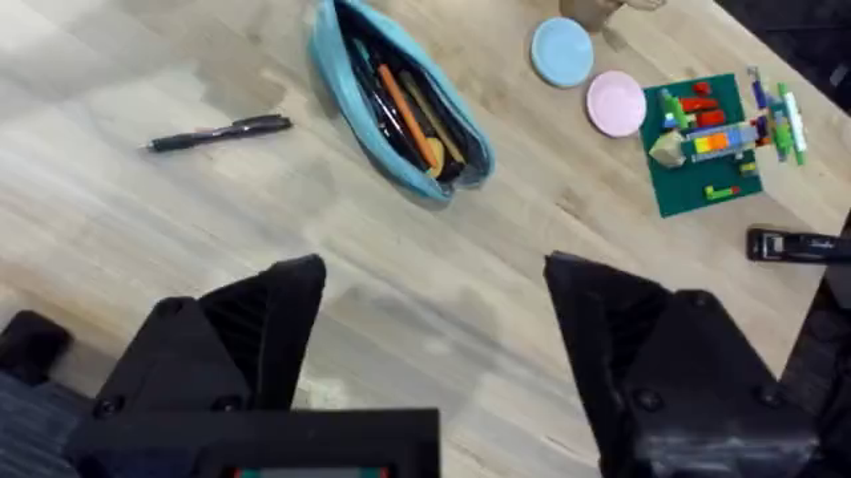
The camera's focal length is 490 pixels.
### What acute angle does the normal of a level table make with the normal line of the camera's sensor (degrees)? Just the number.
14

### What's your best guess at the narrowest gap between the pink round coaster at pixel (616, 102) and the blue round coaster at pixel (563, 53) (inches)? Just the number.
0.5

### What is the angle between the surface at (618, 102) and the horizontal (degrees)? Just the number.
4

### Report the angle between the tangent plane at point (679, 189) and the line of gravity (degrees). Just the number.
88

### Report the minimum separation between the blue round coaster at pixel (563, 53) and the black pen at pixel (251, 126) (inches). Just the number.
11.0

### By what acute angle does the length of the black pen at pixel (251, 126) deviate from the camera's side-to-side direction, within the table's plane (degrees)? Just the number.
15

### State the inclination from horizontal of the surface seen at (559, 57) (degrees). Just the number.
3

